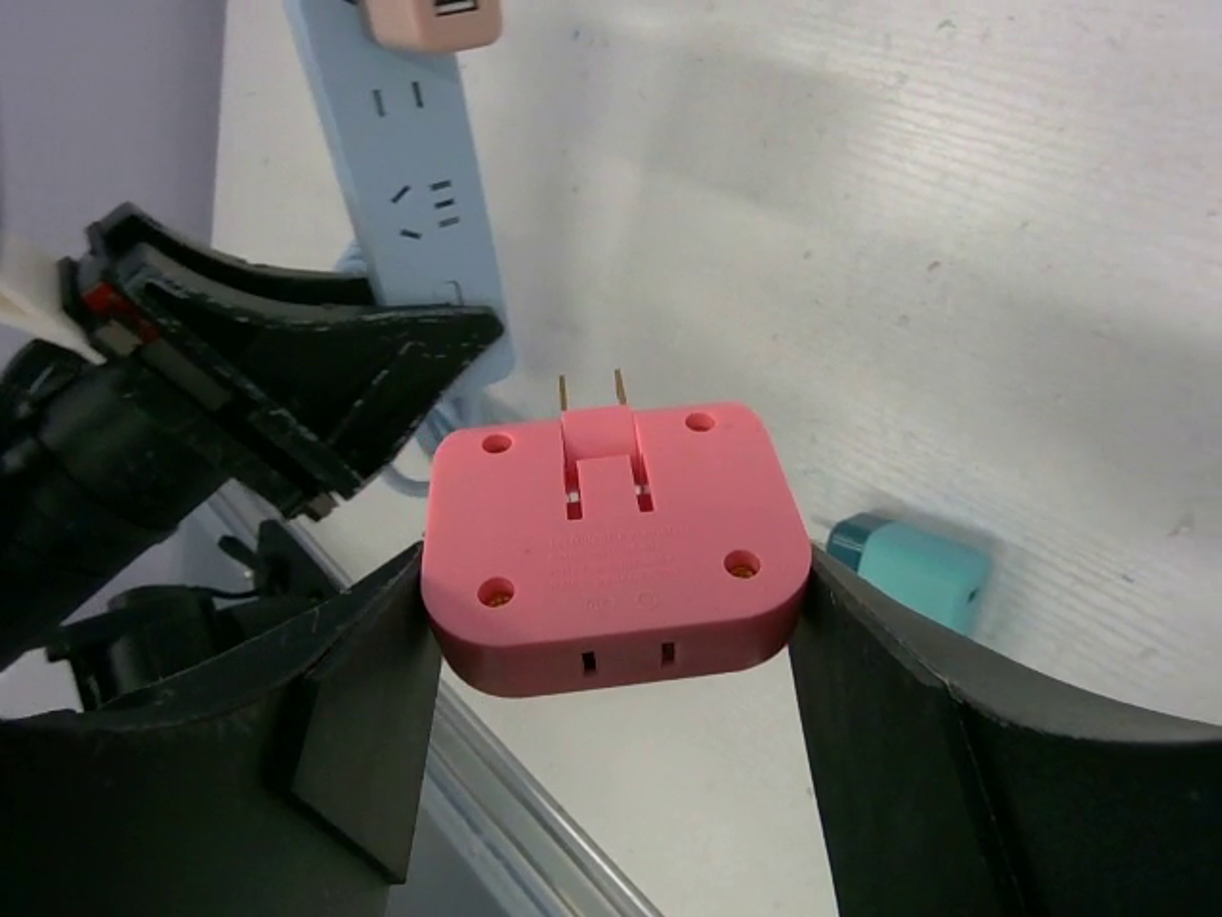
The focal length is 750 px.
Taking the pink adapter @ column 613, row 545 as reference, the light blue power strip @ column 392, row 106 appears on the left side in the photo.
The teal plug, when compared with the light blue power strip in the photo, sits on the right.
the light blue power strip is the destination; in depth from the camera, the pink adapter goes farther
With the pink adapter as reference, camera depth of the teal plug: farther.
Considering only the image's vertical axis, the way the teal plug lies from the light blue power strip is down.
